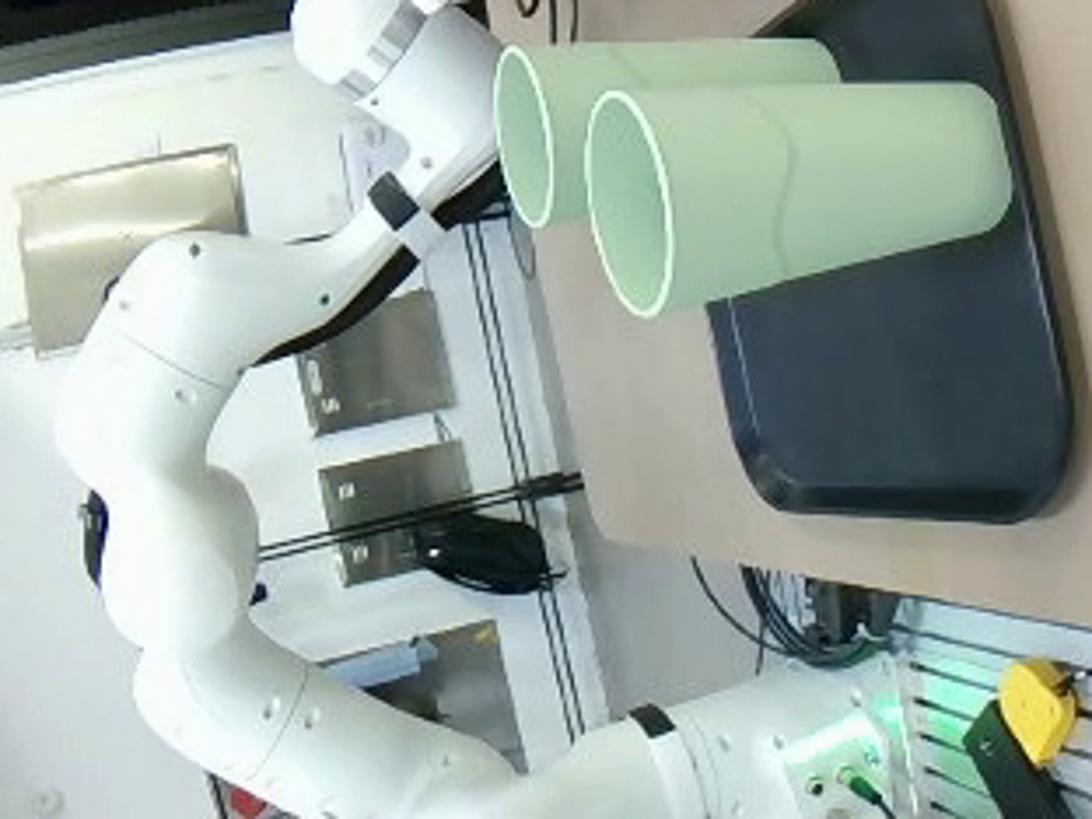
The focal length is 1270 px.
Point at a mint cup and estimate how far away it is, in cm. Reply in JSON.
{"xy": [726, 187], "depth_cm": 43.8}
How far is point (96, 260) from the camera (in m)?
3.957
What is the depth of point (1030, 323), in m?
0.514
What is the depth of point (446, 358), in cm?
435.6
